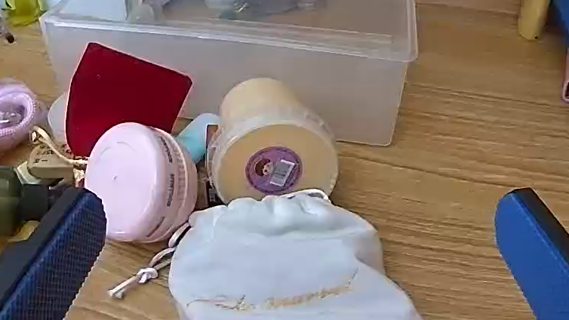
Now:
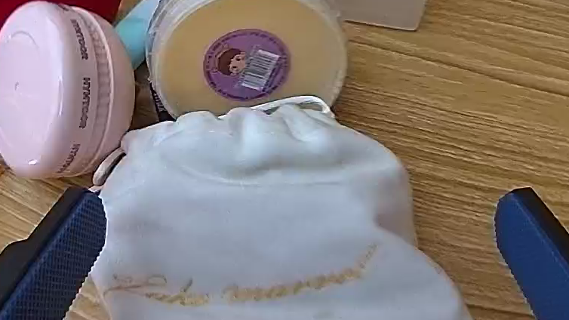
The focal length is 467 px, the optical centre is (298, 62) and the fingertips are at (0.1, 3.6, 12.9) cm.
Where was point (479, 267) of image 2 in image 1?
[430, 298]
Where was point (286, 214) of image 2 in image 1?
[302, 255]
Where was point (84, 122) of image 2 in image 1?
[169, 202]
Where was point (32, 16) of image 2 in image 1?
[129, 133]
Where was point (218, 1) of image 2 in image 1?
[257, 130]
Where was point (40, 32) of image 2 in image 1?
[137, 143]
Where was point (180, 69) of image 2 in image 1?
[231, 172]
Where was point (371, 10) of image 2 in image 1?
[355, 132]
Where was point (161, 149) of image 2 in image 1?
[222, 220]
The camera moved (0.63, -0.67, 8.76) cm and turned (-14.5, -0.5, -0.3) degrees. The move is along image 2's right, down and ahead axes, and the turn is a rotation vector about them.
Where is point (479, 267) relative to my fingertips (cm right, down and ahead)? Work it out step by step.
Same point in image 1: (430, 298)
Lens distortion: too large to triangulate
Depth ≈ 13.9 cm
Right of the camera ≈ 6.2 cm
Down from the camera ≈ 7.0 cm
Offset = (right, down, depth) - fingertips = (6.2, 7.0, 13.9) - (0.1, 3.6, 12.9) = (6.1, 3.4, 1.0) cm
If I closed now, would that point be between the fingertips? no
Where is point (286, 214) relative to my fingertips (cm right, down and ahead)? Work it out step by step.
Same point in image 1: (302, 255)
Lens distortion: too large to triangulate
Depth ≈ 12.0 cm
Right of the camera ≈ -0.3 cm
Down from the camera ≈ 4.1 cm
Offset = (right, down, depth) - fingertips = (-0.3, 4.1, 12.0) - (0.1, 3.6, 12.9) = (-0.4, 0.5, -0.9) cm
If I closed now, would that point be between the fingertips? yes
